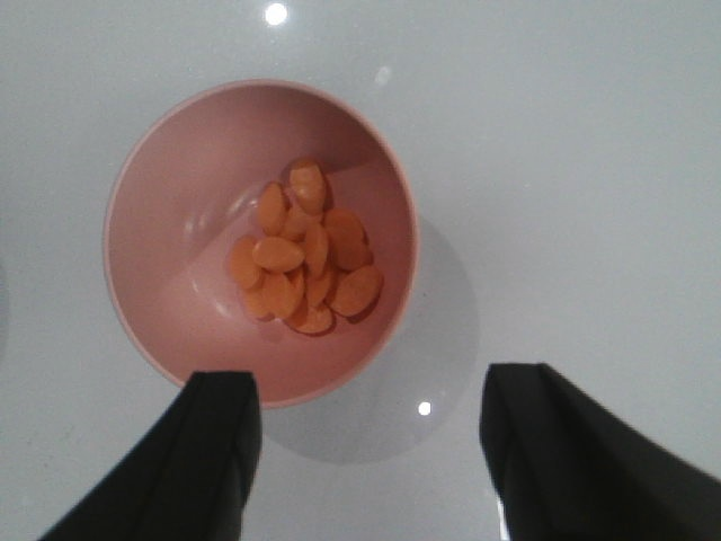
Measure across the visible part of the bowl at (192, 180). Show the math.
Actual size ~ 13.8 cm
Opposite edges: (111, 201), (411, 279)
Size in the image = sqrt((411 - 111)**2 + (279 - 201)**2) = 310 px
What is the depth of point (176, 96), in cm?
30.7
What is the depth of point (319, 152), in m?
0.274
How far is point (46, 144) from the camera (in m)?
0.321
